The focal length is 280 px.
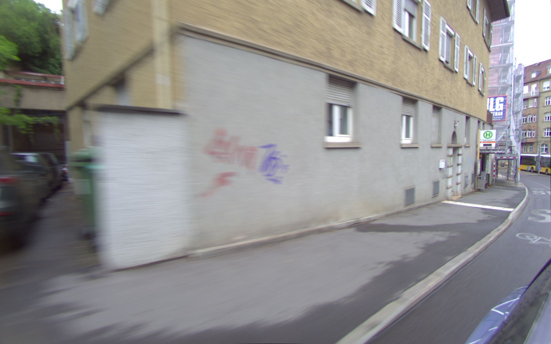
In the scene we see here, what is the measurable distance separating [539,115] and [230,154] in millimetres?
88276

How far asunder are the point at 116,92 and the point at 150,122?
12.5 ft

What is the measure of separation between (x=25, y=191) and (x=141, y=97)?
2.45 m

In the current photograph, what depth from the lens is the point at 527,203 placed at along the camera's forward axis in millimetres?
11967

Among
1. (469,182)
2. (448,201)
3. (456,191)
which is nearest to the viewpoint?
(448,201)

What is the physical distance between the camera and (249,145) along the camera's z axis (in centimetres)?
455

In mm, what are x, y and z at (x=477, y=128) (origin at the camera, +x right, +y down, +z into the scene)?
(11748, -2191, 16237)

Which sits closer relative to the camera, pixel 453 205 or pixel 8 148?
pixel 8 148

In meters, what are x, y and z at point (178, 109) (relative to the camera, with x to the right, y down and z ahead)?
(-1.22, -0.75, 3.74)

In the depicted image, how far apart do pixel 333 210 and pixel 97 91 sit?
6554 millimetres

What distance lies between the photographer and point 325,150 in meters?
5.89

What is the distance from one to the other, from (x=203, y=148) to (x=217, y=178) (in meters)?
0.47

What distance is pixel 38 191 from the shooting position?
19.8ft

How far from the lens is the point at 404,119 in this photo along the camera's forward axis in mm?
9051

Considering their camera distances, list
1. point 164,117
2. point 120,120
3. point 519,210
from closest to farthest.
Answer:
point 120,120, point 164,117, point 519,210

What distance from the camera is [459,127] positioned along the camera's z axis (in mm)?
13071

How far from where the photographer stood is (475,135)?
1563cm

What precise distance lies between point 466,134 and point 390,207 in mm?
9020

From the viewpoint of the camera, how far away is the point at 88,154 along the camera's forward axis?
3552mm

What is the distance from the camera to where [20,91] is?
17.2 m

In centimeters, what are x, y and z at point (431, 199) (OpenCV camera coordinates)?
(579, 108, 1034)

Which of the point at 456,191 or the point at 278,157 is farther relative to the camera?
the point at 456,191

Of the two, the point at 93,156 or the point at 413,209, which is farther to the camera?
the point at 413,209
